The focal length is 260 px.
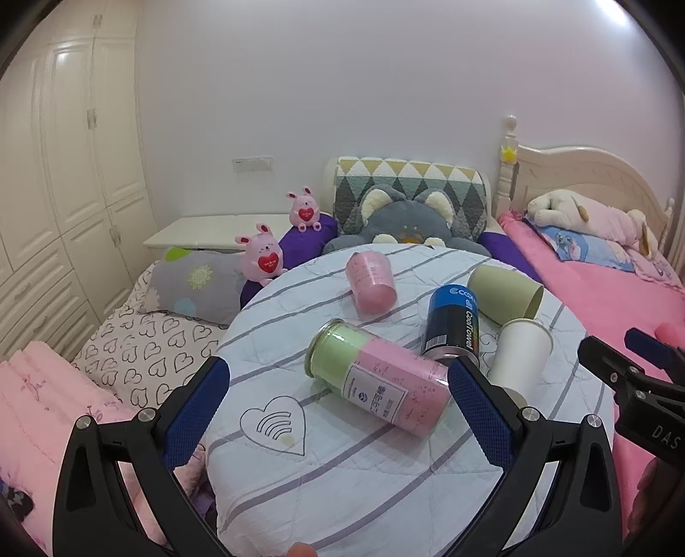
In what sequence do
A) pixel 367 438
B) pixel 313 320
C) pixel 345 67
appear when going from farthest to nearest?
pixel 345 67
pixel 313 320
pixel 367 438

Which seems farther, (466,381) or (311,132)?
(311,132)

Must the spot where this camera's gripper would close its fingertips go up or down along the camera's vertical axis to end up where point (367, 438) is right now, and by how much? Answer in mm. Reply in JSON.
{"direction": "down", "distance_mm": 103}

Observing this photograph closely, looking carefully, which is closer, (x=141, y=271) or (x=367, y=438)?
(x=367, y=438)

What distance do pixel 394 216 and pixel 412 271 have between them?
1.762ft

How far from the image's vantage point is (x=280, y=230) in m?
1.21

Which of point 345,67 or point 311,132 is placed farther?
point 311,132

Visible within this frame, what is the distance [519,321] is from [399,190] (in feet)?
2.89

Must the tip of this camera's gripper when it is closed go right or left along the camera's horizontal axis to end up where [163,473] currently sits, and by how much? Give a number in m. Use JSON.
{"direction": "left", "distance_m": 0.042}

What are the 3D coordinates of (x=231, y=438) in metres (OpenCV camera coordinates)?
(-0.097, 0.144, 0.198)

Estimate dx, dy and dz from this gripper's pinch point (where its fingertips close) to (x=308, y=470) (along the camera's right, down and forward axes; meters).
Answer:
(-0.024, 0.121, 0.047)

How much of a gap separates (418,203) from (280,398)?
2.849 feet

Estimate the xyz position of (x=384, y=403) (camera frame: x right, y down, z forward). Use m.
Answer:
(0.038, 0.096, 0.192)

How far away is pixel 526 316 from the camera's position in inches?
11.96

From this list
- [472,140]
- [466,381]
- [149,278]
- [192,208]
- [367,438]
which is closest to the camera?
[466,381]

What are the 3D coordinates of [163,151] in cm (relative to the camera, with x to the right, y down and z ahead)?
(-110.7, -83.6, 126.0)

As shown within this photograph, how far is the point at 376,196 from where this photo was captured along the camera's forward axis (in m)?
0.96

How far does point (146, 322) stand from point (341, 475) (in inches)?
44.52

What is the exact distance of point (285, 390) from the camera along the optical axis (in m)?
0.25

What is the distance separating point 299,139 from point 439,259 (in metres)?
0.99

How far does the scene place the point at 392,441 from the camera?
19.8 cm

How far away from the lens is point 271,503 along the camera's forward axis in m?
0.15

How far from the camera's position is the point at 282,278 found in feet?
1.40

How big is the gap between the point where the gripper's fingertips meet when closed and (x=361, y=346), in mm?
94

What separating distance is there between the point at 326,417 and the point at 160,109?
1.83 m

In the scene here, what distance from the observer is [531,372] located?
0.19 m

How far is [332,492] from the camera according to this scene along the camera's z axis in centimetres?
16.1
